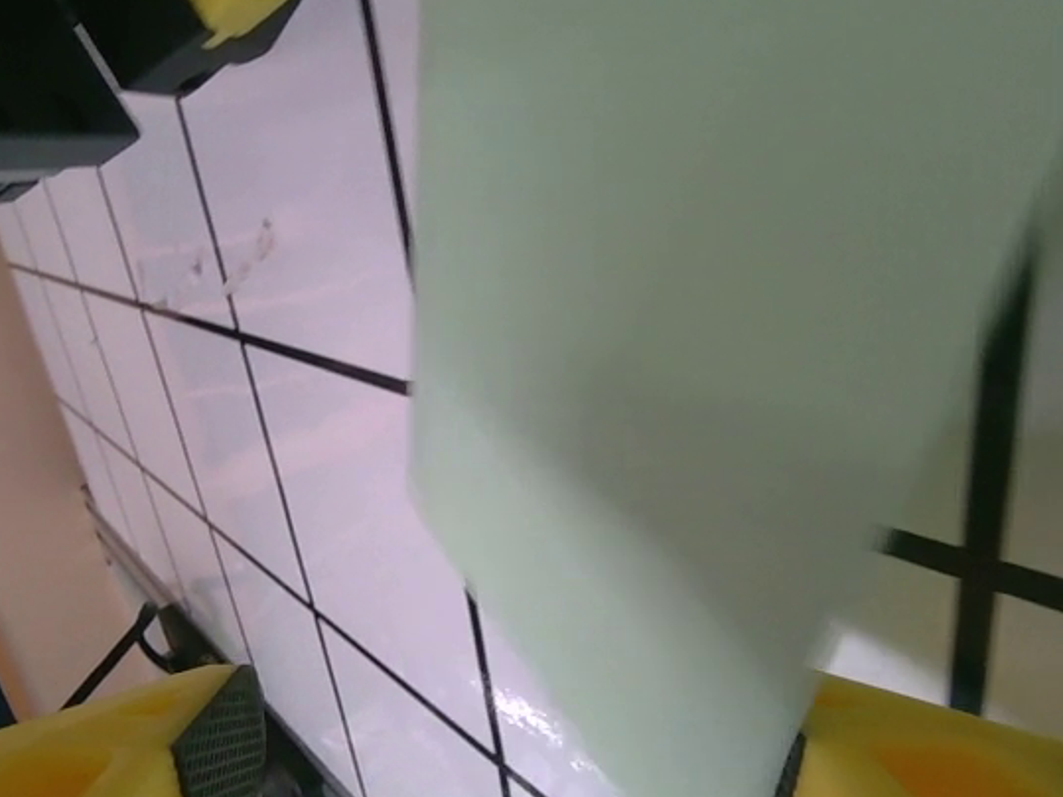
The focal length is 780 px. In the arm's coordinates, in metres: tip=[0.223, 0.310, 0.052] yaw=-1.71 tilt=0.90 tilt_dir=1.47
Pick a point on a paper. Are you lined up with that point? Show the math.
Paper: pixel (705, 265)
Going straight down, the gripper lands at: (701, 556)
Offset right in the picture ≈ -0.004 m
Offset up in the picture ≈ 0.044 m
Picture right, in the arm's axes = (cos(yaw), sin(yaw)) = (cos(-1.71), sin(-1.71)) = (-0.139, -0.990)
Picture up, in the arm's axes = (-sin(yaw), cos(yaw)) = (0.990, -0.139)
Move = offset right * picture right + offset up * picture up = -0.004 * (-0.139, -0.990) + 0.044 * (0.990, -0.139) = (0.044, -0.002) m
Target = tip + move = (0.223, 0.310) + (0.044, -0.002) = (0.267, 0.308) m
Length of the move = sqrt(0.044^2 + (-0.002)^2) = 0.044 m
Lined up (within 0.02 m)? 0.044 >= 0.02, so no
